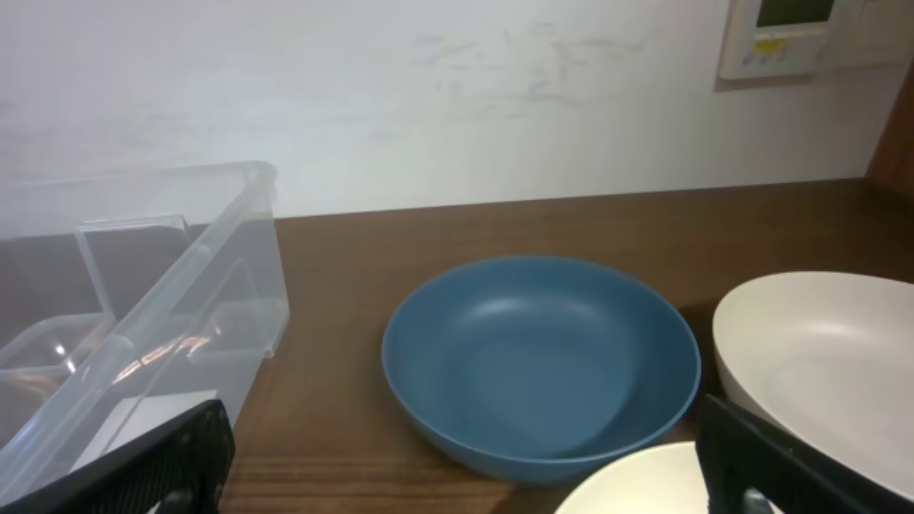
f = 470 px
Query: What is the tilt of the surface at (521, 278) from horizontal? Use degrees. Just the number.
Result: 64
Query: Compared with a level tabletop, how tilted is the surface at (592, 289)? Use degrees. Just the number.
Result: 60
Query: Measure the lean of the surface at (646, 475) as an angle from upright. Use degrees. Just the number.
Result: 23
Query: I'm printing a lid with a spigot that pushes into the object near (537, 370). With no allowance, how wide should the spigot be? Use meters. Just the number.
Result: 0.191
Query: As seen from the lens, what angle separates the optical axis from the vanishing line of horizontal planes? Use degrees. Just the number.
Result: 29
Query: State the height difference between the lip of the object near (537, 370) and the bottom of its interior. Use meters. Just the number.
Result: 0.045
